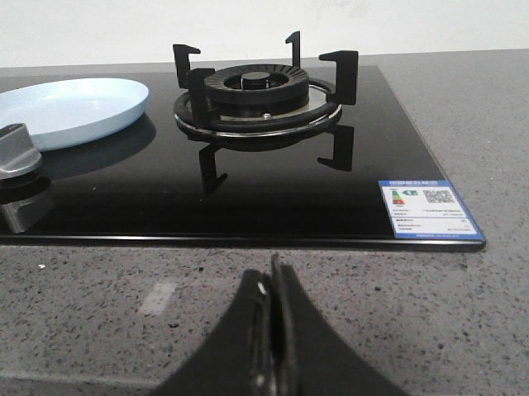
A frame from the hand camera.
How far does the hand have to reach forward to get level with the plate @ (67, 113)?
Roughly 13.4 inches.
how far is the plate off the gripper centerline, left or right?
That's 8.4 inches left.
